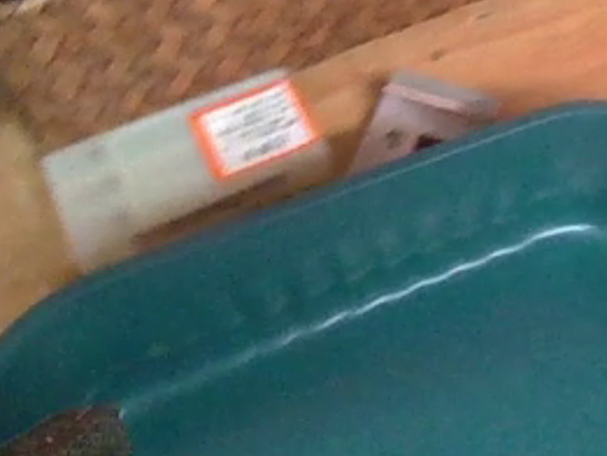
Question: Estimate the camera's range to the point at (177, 43). Report lengths in mm. Number only.
Answer: 343

Question: Say whether the point at (101, 33) is located less than 540mm from the camera that shot this. True or false?
Answer: true

Question: Tell me: the point at (194, 312) or the point at (73, 175), which is nearer the camera?
Answer: point at (194, 312)

Question: Using depth, how far is the point at (73, 175) from the point at (194, 57) in mm? Number only.
Answer: 61

Question: What's the spatial distance between the point at (177, 43) and the point at (101, 33) in mm? Number only.
Answer: 29

